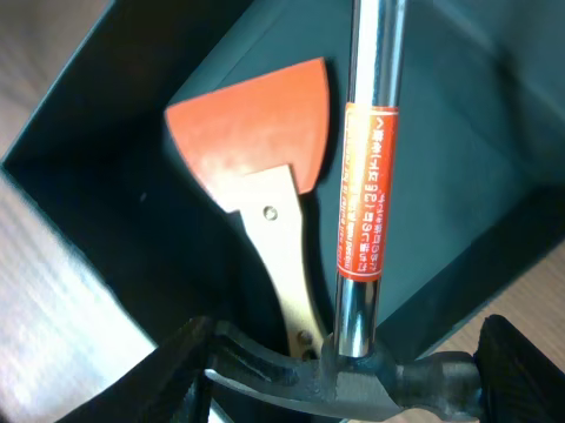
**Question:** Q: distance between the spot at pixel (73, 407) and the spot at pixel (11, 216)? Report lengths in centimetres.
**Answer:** 14.7 centimetres

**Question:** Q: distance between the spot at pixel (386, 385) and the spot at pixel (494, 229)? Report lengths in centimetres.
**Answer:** 15.8 centimetres

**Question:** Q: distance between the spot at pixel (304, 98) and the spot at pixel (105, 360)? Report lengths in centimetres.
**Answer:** 23.0 centimetres

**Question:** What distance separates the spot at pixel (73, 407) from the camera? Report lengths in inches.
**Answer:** 11.6 inches

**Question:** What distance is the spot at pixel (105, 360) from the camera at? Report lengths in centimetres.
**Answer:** 28.3 centimetres

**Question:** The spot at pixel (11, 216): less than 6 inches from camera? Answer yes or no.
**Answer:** no

